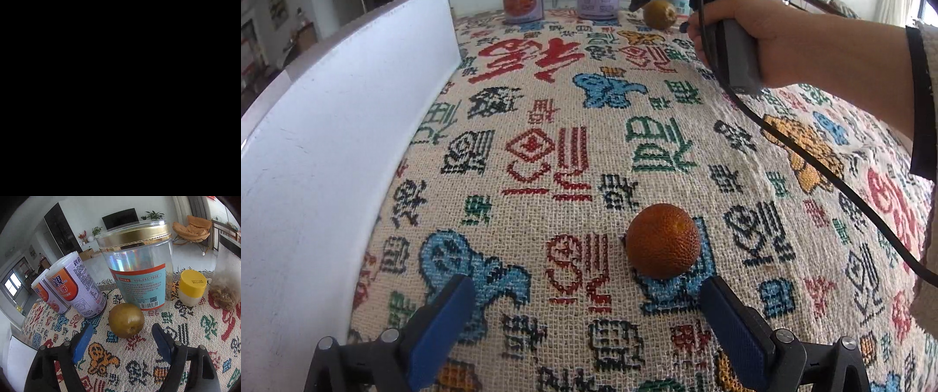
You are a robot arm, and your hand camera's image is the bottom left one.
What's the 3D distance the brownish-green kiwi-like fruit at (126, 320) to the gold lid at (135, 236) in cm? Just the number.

8.6

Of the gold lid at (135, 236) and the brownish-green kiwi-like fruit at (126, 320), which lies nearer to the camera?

gold lid

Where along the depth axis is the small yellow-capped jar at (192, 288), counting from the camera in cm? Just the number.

9.9

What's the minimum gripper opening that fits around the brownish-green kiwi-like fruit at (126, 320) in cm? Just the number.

4.5

